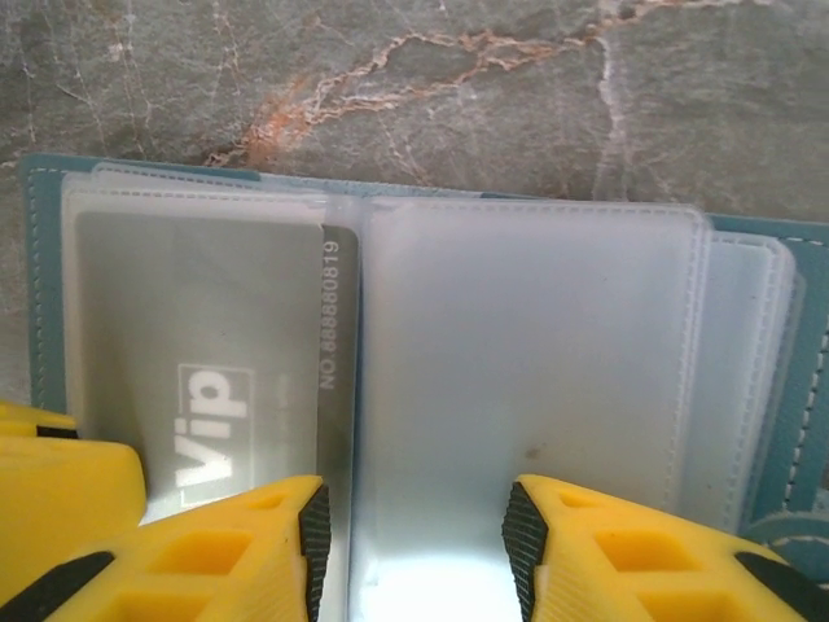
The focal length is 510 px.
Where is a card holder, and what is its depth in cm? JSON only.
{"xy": [531, 327], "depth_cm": 8.3}
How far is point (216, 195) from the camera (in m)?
0.10
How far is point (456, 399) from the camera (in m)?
0.09
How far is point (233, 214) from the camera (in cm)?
9.3
